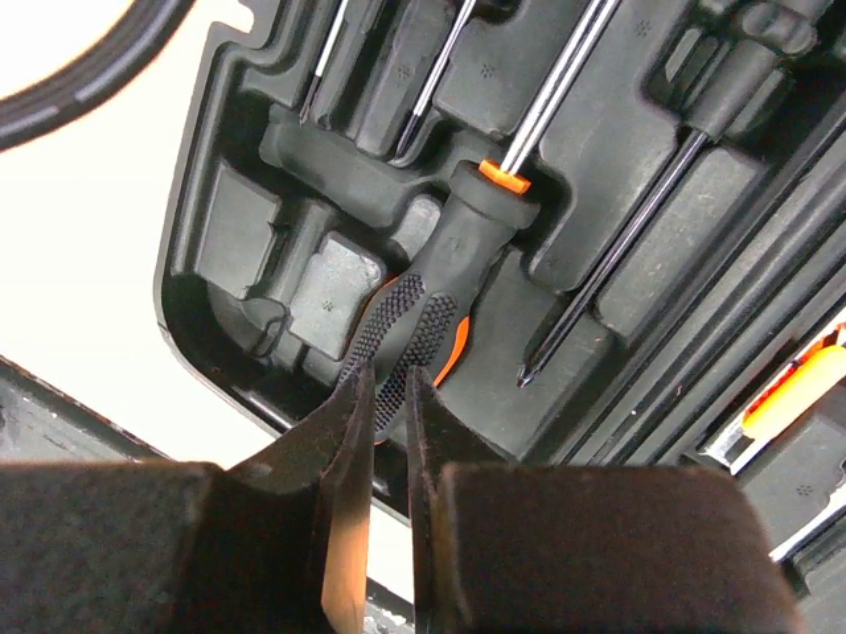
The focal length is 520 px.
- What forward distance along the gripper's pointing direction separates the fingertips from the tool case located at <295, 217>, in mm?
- Roughly 34 millimetres ahead of the tips.
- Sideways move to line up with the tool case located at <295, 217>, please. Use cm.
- Around 2.9 centimetres left.
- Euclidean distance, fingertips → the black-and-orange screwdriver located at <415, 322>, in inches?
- Approximately 0.9 inches.
